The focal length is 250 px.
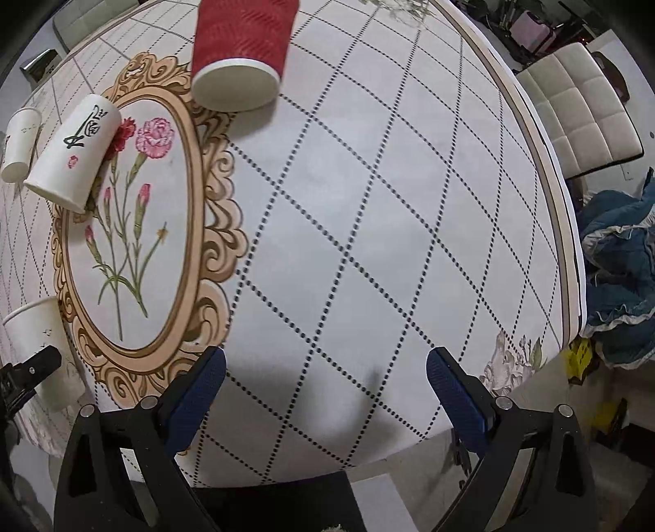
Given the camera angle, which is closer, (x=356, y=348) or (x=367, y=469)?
(x=356, y=348)

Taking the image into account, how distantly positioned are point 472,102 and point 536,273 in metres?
0.179

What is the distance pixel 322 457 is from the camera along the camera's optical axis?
15.8 cm

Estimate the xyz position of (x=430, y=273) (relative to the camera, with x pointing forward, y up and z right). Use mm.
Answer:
(166, 3, 73)

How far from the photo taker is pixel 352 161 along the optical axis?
160 mm

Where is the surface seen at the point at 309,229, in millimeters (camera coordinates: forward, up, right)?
(157, 31, -10)

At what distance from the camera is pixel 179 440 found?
60mm

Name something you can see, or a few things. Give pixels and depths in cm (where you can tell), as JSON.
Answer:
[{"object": "patterned tablecloth", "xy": [369, 229], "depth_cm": 16.1}, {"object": "red cup", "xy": [242, 45]}, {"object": "upright white cup", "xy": [41, 336]}]

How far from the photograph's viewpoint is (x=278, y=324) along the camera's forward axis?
15.5 centimetres

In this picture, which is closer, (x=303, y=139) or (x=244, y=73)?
(x=244, y=73)

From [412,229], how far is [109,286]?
0.756 feet

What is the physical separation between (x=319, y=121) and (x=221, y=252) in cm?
11.5

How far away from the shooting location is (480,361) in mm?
172

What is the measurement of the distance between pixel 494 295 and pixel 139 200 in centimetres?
28.7

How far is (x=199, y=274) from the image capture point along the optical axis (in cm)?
14.9

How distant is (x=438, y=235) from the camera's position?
6.56 inches

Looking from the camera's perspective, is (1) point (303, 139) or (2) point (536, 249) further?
(2) point (536, 249)

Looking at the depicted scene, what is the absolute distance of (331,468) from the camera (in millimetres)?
158
